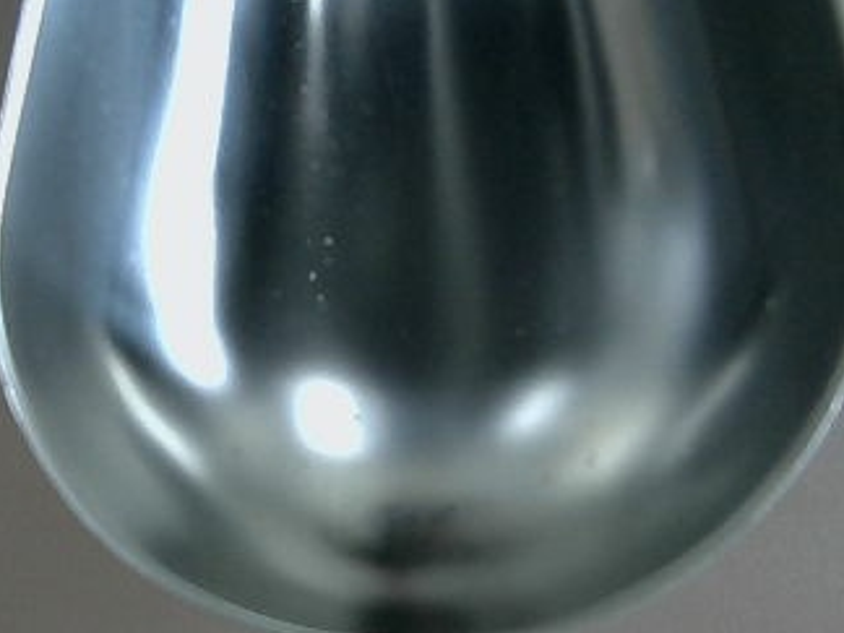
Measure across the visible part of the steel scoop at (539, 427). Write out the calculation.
Real size ≈ 8.5 cm
Edges: (24, 427), (821, 427)
Size in pixels = 821 - 24 = 797 px
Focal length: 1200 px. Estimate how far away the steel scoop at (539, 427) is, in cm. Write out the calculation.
Depth = focal length * real size / size in pixels = 1200 * 8.5 / 797 = 12.8 cm
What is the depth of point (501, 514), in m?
0.124
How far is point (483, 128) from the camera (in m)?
0.138
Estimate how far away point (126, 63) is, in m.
0.136
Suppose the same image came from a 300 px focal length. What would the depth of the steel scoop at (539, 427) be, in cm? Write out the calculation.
Depth = focal length * real size / size in pixels = 300 * 8.5 / 797 = 3.2 cm
